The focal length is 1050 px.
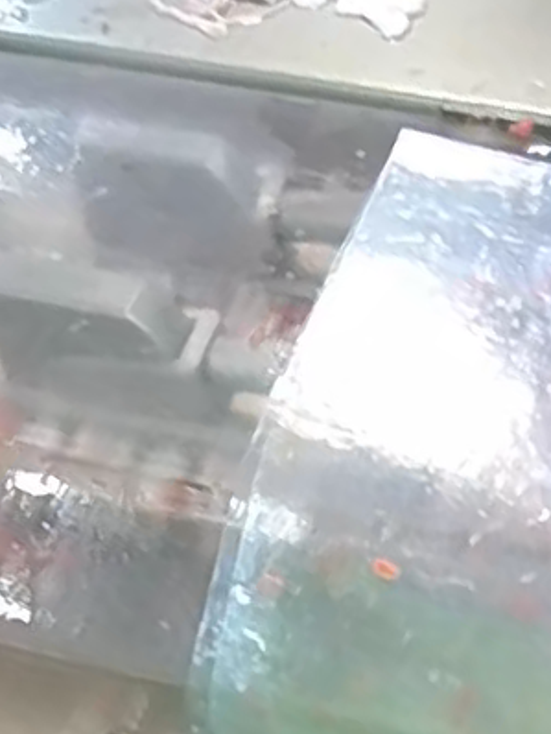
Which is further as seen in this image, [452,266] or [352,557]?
[452,266]

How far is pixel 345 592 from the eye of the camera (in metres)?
0.35

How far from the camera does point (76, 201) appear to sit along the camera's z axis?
1.800 ft

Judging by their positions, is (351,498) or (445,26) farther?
(445,26)

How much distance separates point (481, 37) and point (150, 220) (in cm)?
21.3

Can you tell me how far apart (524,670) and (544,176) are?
8.46 inches

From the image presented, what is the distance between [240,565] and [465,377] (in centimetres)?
10.4

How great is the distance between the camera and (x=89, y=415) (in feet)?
1.54

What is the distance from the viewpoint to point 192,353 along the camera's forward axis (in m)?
0.45

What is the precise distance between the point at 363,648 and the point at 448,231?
168mm

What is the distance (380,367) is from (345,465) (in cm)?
4.2

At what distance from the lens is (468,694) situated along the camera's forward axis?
34.2 cm

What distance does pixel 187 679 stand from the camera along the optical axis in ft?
1.21

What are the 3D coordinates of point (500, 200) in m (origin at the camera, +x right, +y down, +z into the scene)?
(0.093, -0.069, 0.430)

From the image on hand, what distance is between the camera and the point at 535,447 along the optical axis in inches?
13.87

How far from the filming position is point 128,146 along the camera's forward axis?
0.53 m

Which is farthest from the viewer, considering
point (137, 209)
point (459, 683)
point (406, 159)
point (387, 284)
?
point (137, 209)

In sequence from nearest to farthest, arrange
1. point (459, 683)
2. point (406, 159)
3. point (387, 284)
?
point (459, 683) < point (387, 284) < point (406, 159)

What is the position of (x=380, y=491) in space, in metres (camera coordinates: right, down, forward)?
(0.035, 0.042, 0.348)

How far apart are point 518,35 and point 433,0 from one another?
5.4 centimetres

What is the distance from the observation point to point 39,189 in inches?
21.74

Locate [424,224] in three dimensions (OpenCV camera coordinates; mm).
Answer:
(60, -57, 420)

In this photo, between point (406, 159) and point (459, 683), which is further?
point (406, 159)
